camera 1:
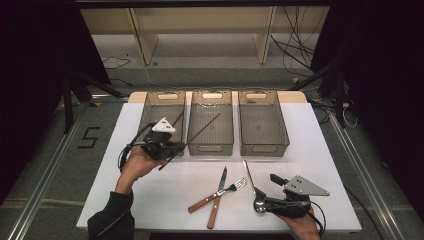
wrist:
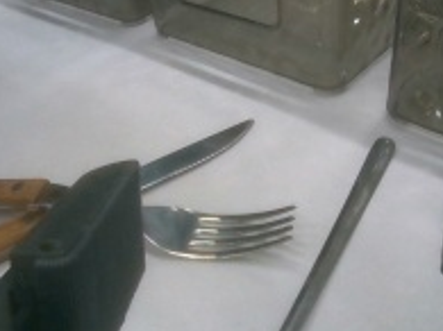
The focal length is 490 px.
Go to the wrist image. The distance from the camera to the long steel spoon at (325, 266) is 185 mm.
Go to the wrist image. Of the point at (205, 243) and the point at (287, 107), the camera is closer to the point at (205, 243).
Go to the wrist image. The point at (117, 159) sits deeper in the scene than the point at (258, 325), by 78 mm.
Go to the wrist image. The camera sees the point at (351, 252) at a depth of 190 mm.
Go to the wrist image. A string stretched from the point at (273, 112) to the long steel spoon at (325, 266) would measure 103 mm.
